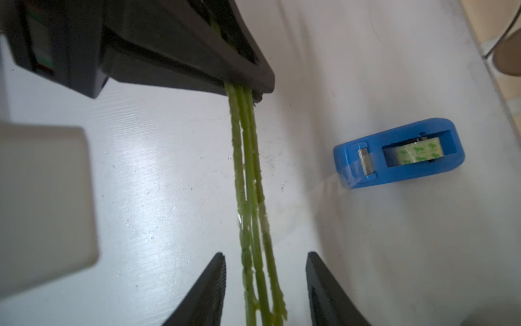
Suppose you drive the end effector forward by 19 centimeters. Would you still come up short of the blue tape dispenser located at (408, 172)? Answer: no
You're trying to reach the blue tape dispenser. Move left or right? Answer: right
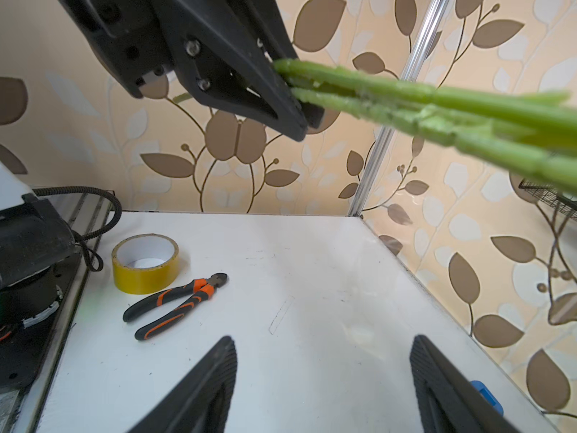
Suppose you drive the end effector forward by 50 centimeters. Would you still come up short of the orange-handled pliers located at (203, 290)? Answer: no
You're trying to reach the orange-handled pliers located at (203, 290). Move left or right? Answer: left
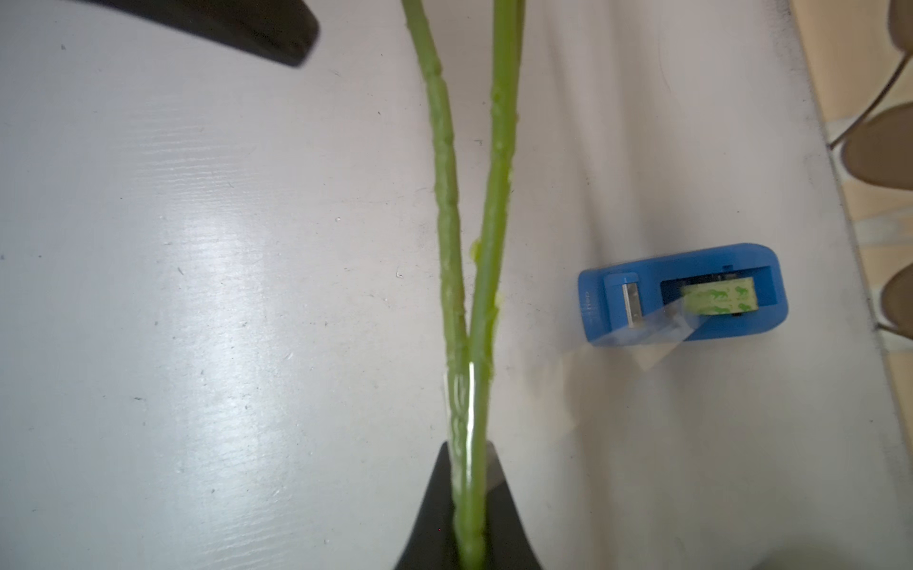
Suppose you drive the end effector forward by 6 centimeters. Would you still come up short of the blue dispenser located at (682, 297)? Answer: yes
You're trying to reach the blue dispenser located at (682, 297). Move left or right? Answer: right
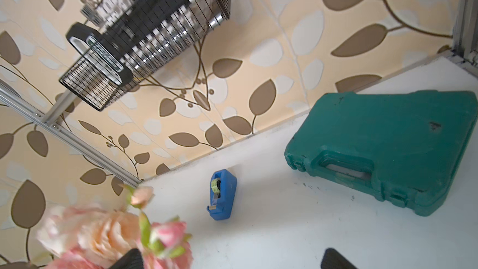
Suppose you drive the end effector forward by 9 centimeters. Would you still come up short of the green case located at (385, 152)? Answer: yes
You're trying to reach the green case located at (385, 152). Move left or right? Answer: right
